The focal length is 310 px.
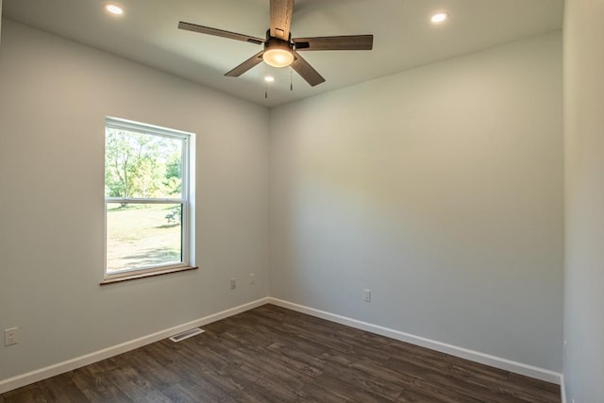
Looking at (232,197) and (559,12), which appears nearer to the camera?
(559,12)

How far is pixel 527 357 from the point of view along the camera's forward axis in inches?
101

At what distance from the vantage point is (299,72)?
246 centimetres

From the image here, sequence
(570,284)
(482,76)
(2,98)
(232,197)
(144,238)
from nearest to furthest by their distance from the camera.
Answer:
(570,284)
(2,98)
(482,76)
(144,238)
(232,197)

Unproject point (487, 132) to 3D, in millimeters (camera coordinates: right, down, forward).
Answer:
(1664, -618, 2760)

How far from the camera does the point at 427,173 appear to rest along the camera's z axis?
3.10 m

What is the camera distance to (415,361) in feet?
9.23

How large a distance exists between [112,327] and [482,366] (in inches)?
134

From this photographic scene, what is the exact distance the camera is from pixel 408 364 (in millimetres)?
2766

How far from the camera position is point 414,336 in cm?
317

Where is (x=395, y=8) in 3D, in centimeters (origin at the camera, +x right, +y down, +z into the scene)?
(69, -141, 224)

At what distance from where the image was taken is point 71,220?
105 inches

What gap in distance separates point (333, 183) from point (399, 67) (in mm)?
1462

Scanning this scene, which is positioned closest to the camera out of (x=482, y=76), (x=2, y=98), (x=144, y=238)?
(x=2, y=98)

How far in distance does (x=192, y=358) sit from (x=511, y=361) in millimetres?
2835

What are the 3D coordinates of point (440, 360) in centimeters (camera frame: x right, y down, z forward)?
(128, 146, 284)

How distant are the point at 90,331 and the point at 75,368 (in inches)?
11.6

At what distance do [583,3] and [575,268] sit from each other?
1.32m

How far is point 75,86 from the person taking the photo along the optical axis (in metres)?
2.71

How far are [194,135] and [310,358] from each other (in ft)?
8.91

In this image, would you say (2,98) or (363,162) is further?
(363,162)

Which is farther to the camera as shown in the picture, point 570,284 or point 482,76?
point 482,76

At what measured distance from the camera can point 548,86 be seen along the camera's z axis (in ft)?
8.22
